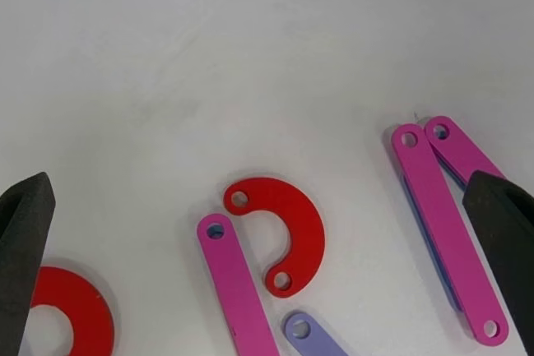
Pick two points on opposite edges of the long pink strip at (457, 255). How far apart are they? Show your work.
True span ≈ 13.0 cm
Opposite edges: (401, 126), (495, 344)
Apparent span = √((495 − 401)² + (344 − 126)²) = 237 px
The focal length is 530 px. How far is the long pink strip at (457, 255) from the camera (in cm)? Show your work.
Distance = focal length × true span ÷ apparent span = 530 × 13.0 ÷ 237 = 29.1 cm
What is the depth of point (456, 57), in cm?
32.3
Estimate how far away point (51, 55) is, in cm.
30.8
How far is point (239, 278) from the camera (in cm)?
28.2
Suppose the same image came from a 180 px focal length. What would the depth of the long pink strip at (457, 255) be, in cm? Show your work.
Distance = focal length × true span ÷ apparent span = 180 × 13.0 ÷ 237 = 9.9 cm
